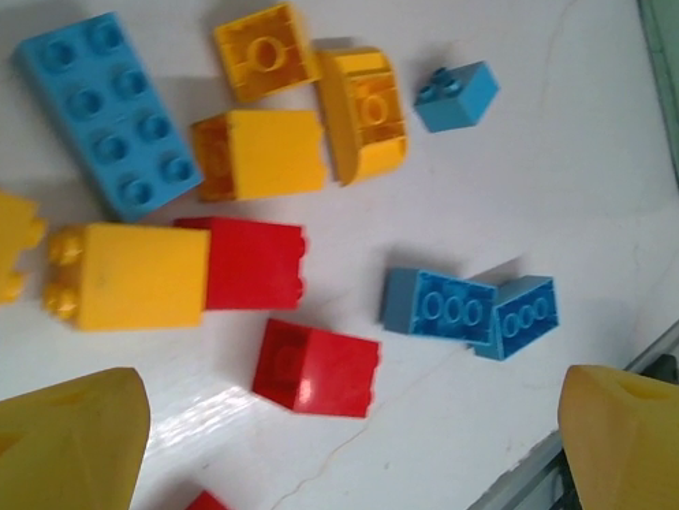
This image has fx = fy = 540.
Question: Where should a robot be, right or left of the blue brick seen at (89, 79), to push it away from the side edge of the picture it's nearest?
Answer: Left.

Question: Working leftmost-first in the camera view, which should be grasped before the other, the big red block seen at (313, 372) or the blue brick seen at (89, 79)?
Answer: The blue brick.

